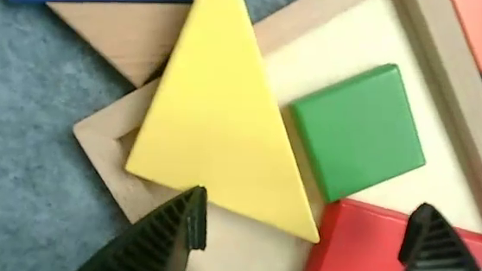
What's the minimum gripper opening that fits around the green square?
3.5 centimeters
If I'm looking through this camera, how far away is the green square?
A: 30.9 centimeters
B: 19.4 centimeters
C: 7.6 centimeters
D: 12.2 centimeters
D
Looking at this photo, what's the depth of the wooden tray at (387, 12)?
A: 12.6 centimeters
B: 26.8 centimeters
A
How much distance separates the camera from the yellow triangle at (212, 133)?
A: 18.5 centimeters
B: 11.1 centimeters
B
